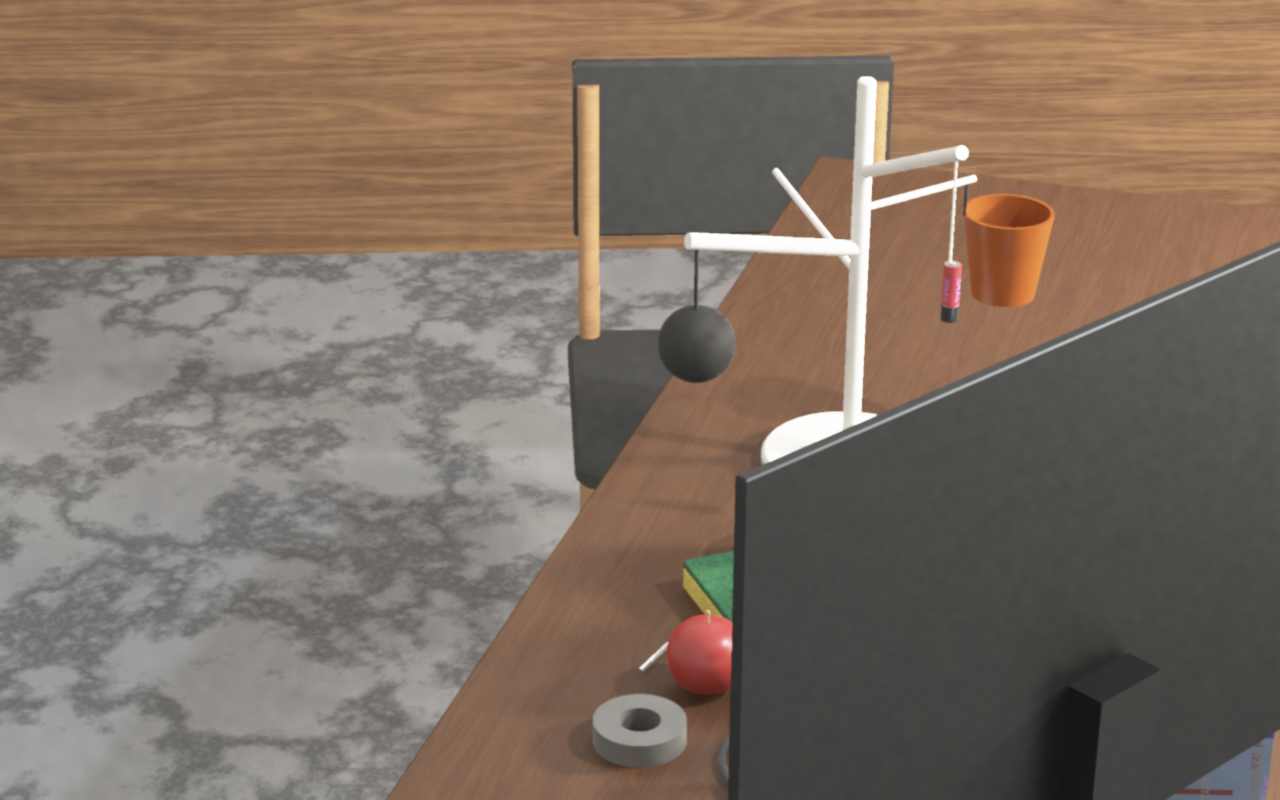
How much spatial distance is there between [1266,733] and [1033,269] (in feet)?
2.256

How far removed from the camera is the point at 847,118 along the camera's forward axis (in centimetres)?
353.8

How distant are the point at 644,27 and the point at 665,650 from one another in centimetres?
289.0

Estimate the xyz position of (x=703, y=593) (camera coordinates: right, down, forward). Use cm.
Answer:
(5.1, 15.7, 217.7)

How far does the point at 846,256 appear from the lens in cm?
234.8

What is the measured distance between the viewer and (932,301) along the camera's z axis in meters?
2.733

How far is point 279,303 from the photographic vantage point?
15.917 ft

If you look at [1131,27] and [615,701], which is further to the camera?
[1131,27]

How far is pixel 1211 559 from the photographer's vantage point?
5.377 feet

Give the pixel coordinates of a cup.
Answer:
(1006,247)

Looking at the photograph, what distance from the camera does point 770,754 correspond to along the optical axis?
140.2cm

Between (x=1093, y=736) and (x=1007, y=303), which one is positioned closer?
(x=1093, y=736)

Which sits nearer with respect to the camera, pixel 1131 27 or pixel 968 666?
pixel 968 666

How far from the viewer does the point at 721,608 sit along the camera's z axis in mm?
2142

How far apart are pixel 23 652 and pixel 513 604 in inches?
27.54

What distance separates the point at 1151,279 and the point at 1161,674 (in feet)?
3.922

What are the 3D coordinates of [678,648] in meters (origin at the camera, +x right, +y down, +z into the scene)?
(0.029, 0.190, 2.052)

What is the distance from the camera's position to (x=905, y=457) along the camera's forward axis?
1.393m
